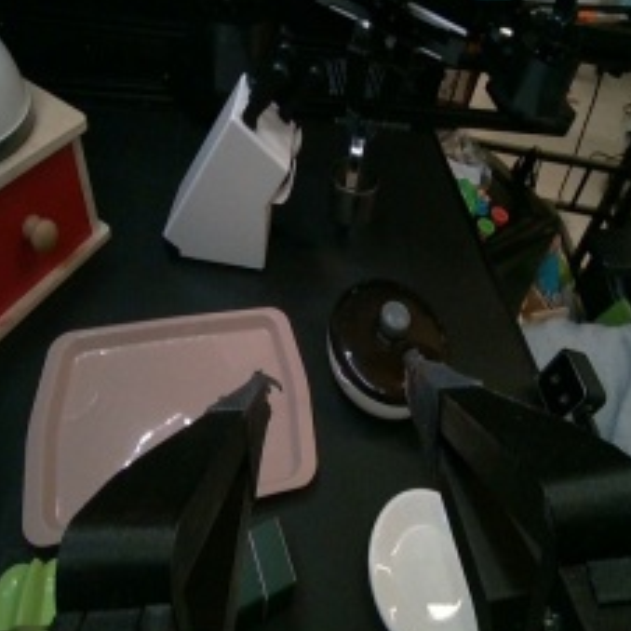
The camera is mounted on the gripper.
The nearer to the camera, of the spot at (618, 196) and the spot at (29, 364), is the spot at (29, 364).
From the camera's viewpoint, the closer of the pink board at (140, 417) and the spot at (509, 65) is the pink board at (140, 417).
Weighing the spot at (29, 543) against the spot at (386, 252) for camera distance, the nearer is the spot at (29, 543).
